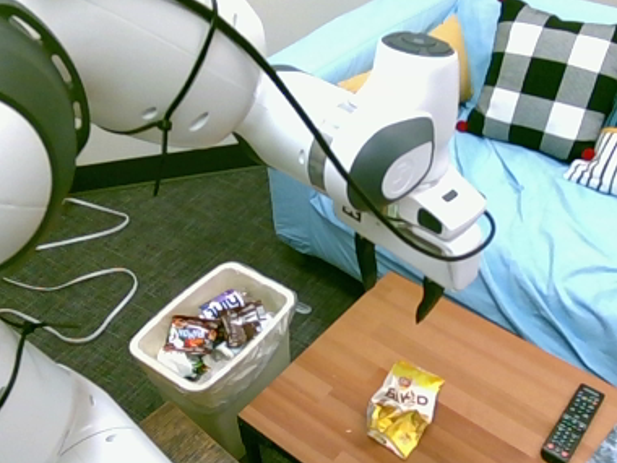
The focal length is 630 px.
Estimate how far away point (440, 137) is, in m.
0.614
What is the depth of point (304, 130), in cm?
56.5
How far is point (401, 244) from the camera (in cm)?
73.1
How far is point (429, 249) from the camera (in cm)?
70.1
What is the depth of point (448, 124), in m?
0.612
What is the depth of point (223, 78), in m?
0.349
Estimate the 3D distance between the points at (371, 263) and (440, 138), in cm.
23.1
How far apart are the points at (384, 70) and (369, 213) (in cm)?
21.0
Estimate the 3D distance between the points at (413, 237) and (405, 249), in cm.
2.4
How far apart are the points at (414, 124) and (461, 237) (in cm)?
15.1
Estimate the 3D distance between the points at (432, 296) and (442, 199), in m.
0.148
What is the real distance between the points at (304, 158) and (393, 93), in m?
0.097
